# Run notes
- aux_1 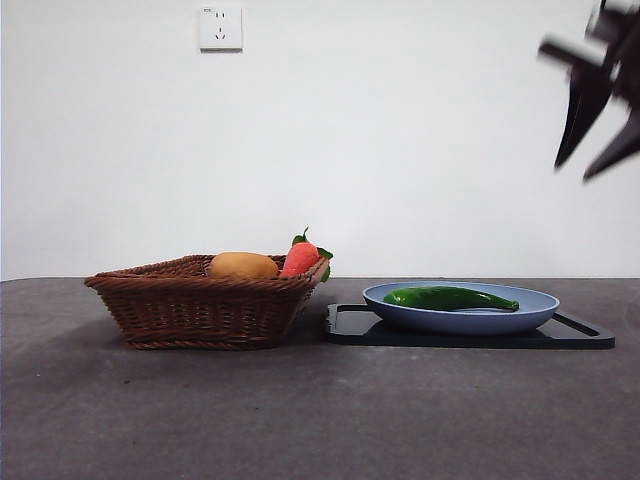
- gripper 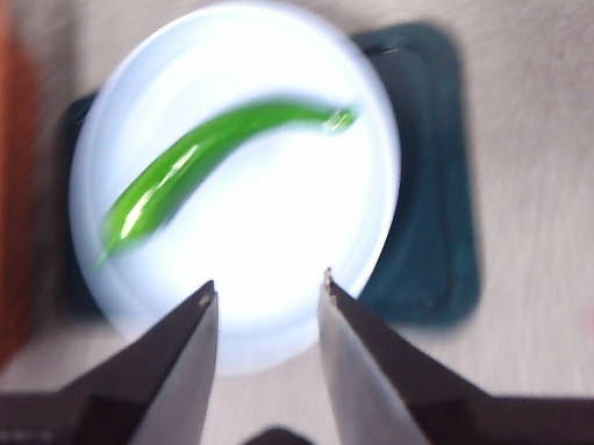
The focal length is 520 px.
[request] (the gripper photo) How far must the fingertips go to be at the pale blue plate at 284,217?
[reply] 15.5 centimeters
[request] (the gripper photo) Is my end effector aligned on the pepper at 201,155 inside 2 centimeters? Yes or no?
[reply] No
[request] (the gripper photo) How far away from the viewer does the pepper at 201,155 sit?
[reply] 28.7 centimeters
